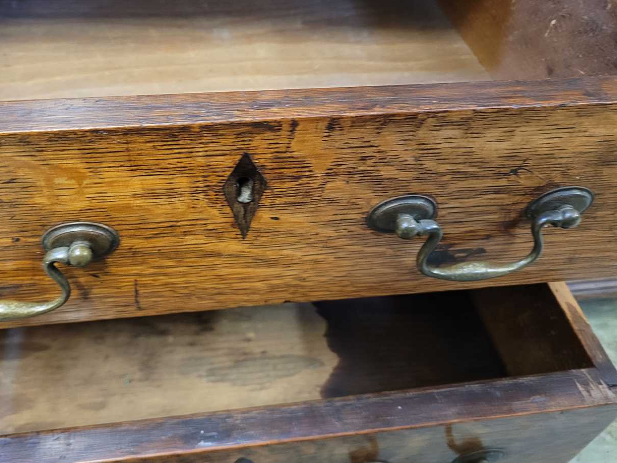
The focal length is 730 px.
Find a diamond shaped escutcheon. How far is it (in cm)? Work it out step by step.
Location: (244, 192)
Opposite edges: (241, 236), (246, 153)
Apparent size = sqrt((246 - 241)^2 + (236 - 153)^2) = 83 px
True size: about 4.1 cm
Distance = focal length * true size / apparent size = 730 * 4.1 / 83 = 36.1 cm
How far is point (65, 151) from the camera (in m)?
0.326
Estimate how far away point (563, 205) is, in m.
0.391
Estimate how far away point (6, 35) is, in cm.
54.7
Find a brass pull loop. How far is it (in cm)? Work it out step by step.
Location: (425, 224)
Opposite edges: (370, 227), (579, 221)
Apparent size = sqrt((579 - 370)^2 + (227 - 221)^2) = 209 px
True size: about 11.1 cm
Distance = focal length * true size / apparent size = 730 * 11.1 / 209 = 38.8 cm
